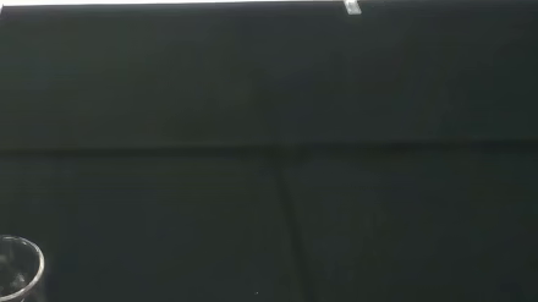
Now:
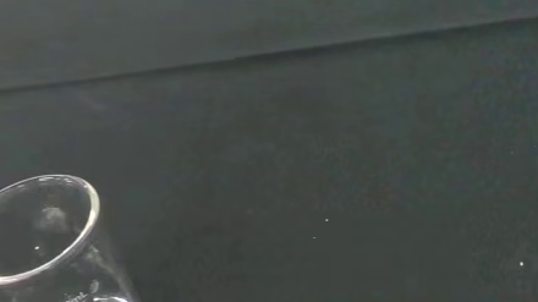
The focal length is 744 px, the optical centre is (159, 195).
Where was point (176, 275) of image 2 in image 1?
[59, 299]
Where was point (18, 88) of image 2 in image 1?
out of view
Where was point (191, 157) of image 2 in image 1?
[57, 219]
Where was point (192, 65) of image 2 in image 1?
[47, 149]
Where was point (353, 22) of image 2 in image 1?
[156, 131]
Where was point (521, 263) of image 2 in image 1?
[257, 294]
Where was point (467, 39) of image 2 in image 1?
[226, 154]
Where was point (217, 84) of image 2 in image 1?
[67, 166]
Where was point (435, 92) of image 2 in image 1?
[209, 187]
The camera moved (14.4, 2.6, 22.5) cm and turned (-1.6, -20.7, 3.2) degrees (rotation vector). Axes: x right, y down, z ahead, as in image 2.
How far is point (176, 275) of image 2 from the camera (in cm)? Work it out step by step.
In image 1: (59, 299)
Lens distortion: small
With the camera's turn undone = (59, 299) rotated by (1.6, 20.7, -3.2) degrees = (337, 277)
Parallax in x = 337 - 176 = 161 px
Pixels from centre = 337 - 159 = 178 px
Depth = (focal length * move right - pixels from centre * move ahead) / parallax = (744 * 14.4 - 178 * 22.5) / 161 = (10713.6 - 4005) / 161 = 6708.6 / 161 = 41.7 cm
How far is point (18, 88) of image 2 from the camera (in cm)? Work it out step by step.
In image 1: out of view, so can't triangulate
Depth ≈ 62.7 cm
